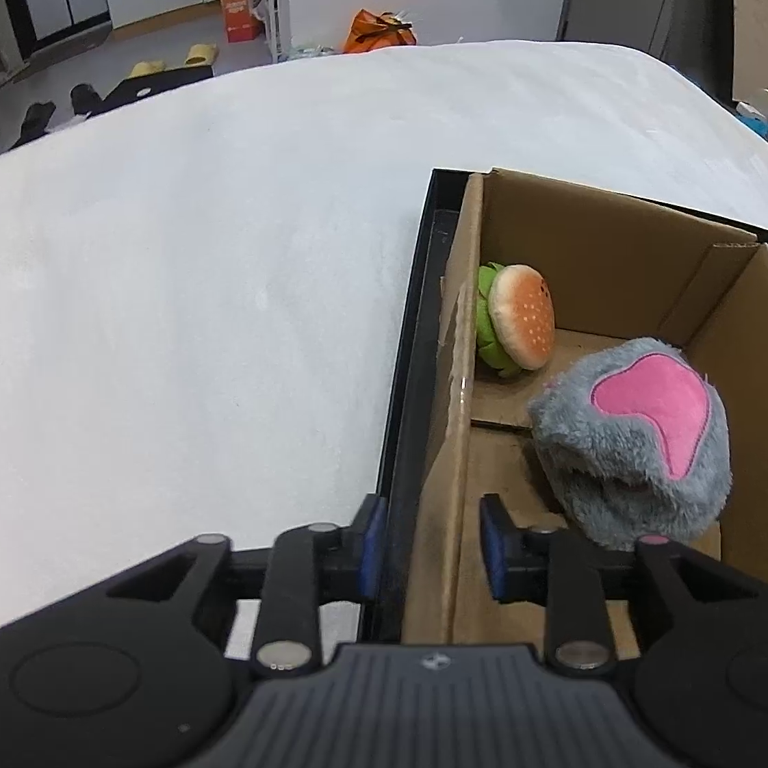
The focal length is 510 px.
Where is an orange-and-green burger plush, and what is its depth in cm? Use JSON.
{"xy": [513, 293], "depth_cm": 22.1}
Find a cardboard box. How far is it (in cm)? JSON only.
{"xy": [628, 266], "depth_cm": 23.8}
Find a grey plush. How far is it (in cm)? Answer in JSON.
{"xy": [604, 467], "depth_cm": 17.6}
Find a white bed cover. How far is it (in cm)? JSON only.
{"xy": [144, 322], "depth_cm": 28.4}
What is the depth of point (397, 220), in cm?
34.3
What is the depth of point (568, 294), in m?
0.259
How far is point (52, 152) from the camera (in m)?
0.401
